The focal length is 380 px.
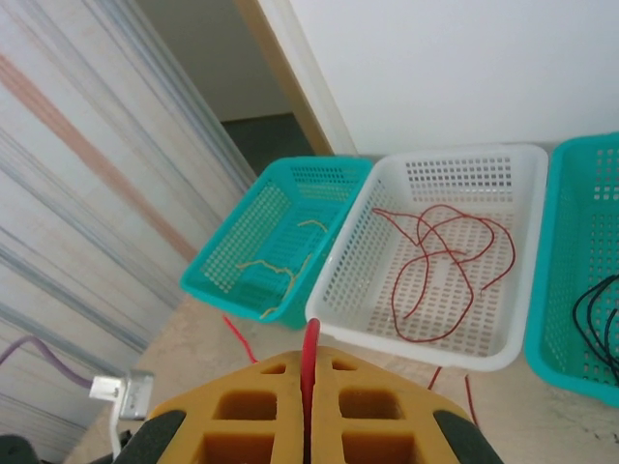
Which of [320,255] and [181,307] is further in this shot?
[181,307]

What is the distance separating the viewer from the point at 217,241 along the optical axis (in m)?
0.743

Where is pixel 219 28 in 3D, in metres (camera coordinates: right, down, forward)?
(-0.611, -1.396, 2.624)

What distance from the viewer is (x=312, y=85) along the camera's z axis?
769 mm

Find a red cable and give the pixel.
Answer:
(309,336)

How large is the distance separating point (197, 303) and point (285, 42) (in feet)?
1.804

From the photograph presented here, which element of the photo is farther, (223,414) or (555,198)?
(555,198)

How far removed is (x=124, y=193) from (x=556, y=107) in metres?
0.789

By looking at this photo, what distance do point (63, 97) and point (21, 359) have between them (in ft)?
1.544

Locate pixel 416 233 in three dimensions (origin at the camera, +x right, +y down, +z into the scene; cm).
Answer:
(18.7, 0.6, 65.4)

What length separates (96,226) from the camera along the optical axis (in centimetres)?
74.2

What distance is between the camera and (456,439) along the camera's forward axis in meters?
0.056

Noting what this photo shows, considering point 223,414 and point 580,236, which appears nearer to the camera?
point 223,414

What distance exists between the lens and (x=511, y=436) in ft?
1.359

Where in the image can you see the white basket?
(406, 340)

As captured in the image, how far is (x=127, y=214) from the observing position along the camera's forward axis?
788 mm

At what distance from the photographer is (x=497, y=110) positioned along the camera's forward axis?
0.620 meters

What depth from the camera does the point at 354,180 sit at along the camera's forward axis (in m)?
0.736

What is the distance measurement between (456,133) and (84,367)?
0.844 metres
